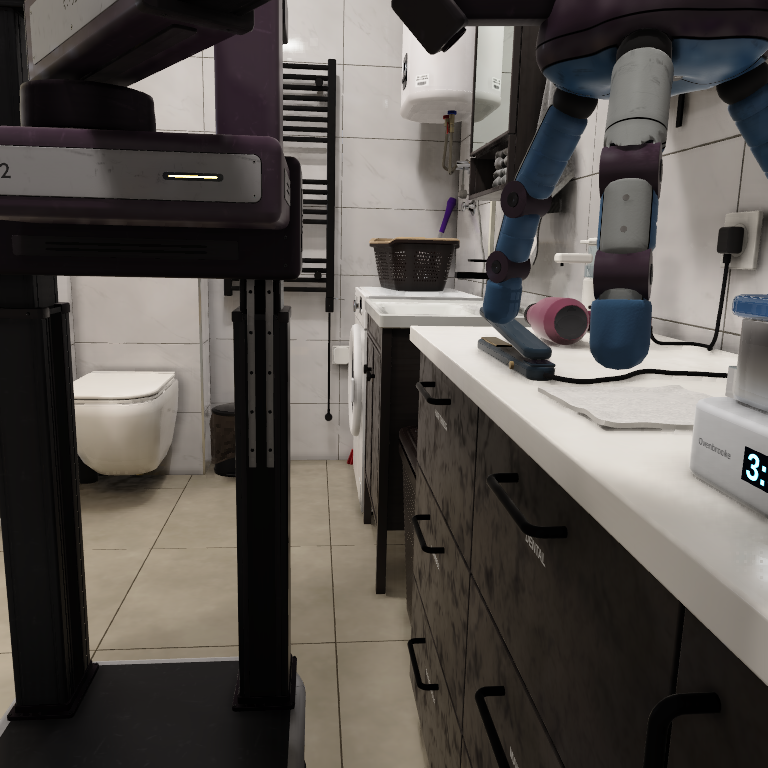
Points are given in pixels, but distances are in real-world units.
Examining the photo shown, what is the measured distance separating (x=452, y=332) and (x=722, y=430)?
33.20 inches

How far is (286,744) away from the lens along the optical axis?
105.7 centimetres

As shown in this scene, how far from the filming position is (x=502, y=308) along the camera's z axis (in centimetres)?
35.1

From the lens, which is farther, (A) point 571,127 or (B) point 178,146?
(B) point 178,146

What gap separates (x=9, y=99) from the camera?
3.088 ft

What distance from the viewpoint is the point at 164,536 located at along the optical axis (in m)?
2.41

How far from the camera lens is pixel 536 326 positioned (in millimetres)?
1150

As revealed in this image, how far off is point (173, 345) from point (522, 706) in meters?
2.54

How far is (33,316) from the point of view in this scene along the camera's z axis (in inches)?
39.01

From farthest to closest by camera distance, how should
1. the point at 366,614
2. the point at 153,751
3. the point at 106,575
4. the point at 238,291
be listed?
the point at 238,291 → the point at 106,575 → the point at 366,614 → the point at 153,751

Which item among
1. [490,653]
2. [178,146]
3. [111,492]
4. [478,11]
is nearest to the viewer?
[478,11]

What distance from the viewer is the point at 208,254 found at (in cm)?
96.0

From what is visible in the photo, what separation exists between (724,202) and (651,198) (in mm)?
1022

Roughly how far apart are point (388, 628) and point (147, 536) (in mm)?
1005

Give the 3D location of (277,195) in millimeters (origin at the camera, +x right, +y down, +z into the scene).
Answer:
(-113, -199, 734)

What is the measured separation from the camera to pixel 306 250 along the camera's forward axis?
313.5cm

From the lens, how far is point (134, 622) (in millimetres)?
1858

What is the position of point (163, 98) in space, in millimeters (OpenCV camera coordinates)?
(-939, -1216, 2958)

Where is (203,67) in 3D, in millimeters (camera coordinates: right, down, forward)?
(-767, -1344, 2950)

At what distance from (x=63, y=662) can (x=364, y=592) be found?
3.507 ft

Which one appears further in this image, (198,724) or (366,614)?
(366,614)

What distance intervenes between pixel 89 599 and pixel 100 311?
4.416 ft

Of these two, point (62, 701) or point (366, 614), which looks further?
point (366, 614)
